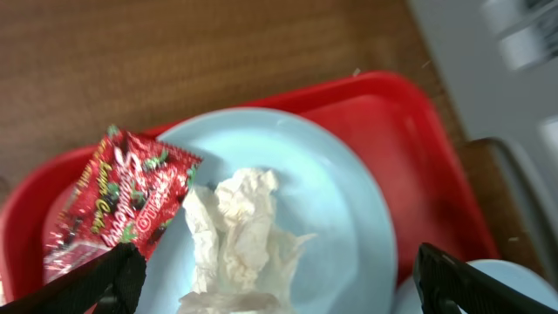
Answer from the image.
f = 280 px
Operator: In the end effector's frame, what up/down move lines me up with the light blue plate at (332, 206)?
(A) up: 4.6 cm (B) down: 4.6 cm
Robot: B
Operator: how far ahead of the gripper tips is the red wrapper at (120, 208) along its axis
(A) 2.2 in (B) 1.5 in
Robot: A
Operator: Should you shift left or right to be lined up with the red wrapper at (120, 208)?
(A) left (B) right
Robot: A
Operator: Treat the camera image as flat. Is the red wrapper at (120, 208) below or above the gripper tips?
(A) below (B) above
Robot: B
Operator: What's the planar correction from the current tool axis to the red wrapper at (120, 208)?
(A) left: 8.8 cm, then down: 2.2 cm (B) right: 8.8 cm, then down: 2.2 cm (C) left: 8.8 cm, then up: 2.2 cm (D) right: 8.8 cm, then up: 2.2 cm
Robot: A
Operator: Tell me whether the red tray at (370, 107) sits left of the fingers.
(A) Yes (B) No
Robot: B
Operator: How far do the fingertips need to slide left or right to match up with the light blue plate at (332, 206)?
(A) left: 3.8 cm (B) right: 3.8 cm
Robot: B
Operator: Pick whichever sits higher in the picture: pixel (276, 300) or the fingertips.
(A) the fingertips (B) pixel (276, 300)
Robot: A
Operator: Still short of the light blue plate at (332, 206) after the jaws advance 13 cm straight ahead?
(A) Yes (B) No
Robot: B
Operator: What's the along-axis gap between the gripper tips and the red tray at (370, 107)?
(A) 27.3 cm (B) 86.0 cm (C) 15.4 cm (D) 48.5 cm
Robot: C
